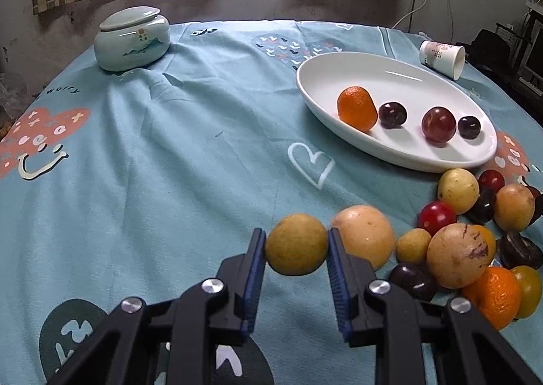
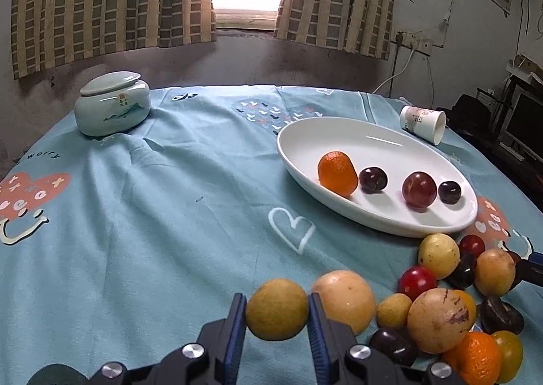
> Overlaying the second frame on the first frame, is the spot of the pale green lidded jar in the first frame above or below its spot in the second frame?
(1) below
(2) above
(2) above
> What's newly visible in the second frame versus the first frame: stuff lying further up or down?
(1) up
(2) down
(1) up
